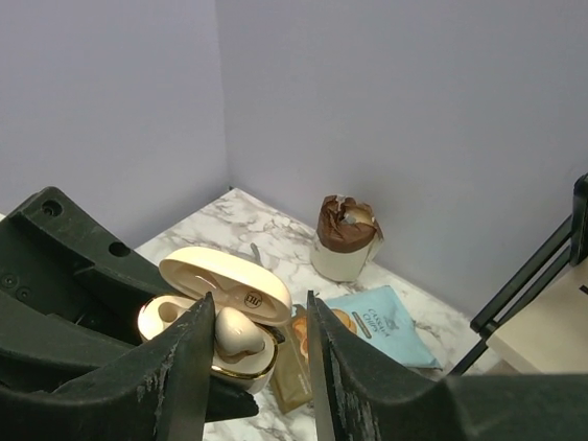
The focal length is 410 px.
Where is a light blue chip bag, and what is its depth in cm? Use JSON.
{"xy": [381, 319], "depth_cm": 70.6}
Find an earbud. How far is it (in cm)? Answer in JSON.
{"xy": [239, 339], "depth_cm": 15.0}
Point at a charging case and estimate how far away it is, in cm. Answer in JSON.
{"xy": [239, 284], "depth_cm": 15.1}
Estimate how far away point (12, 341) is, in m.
0.143
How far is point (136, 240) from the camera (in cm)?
88.1
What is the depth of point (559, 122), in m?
0.521
